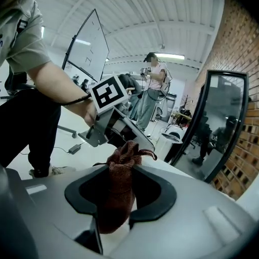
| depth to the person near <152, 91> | 49.8 in |
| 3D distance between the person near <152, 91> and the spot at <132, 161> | 56.4 in |
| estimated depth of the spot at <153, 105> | 54.7 in |
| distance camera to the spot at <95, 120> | 5.3 in |
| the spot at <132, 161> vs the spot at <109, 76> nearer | the spot at <132, 161> |
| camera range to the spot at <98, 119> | 5.2 in |
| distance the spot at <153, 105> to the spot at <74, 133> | 53.1 in |
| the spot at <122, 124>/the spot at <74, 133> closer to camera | the spot at <122, 124> |
